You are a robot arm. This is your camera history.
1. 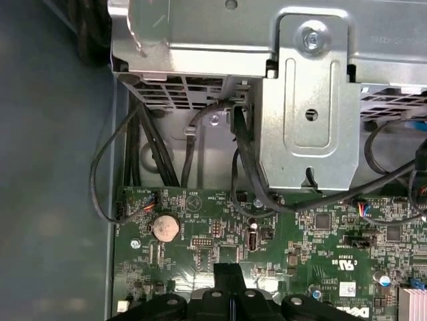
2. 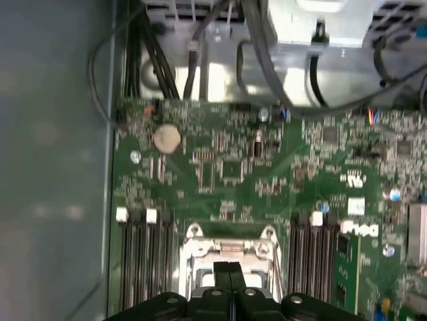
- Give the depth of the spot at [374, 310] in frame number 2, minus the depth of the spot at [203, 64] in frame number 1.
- 7.2 centimetres
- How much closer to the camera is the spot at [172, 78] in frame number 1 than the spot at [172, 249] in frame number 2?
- 5.8 centimetres
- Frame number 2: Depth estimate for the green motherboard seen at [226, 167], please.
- 19.9 centimetres
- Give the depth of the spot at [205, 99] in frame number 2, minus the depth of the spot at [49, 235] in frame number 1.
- 9.0 centimetres
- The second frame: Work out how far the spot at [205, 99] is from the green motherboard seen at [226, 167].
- 5.8 centimetres
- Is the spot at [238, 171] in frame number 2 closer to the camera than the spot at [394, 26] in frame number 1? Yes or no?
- no
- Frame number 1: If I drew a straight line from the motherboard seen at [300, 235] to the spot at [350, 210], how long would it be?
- 4.4 centimetres
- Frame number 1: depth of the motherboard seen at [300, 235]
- 20.8 centimetres
